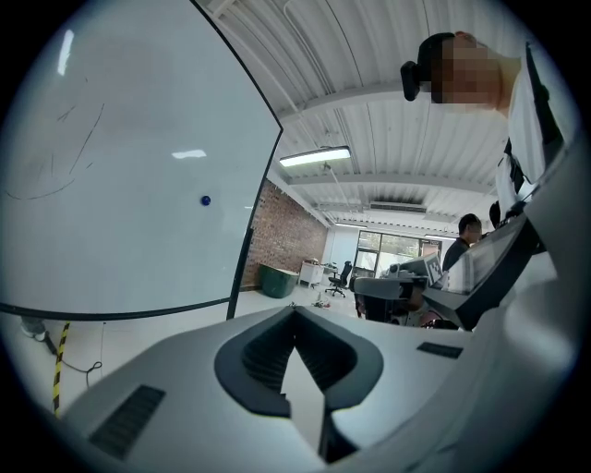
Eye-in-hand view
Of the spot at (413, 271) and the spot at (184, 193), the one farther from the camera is the spot at (184, 193).
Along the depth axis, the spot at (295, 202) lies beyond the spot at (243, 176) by 3354 mm.
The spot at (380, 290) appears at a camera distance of 190 mm.
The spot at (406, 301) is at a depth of 194 mm.
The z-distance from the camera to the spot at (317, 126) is 1784 mm.
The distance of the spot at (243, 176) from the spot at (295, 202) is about 3428 mm.
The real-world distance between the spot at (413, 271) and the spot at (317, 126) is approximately 2335 mm.
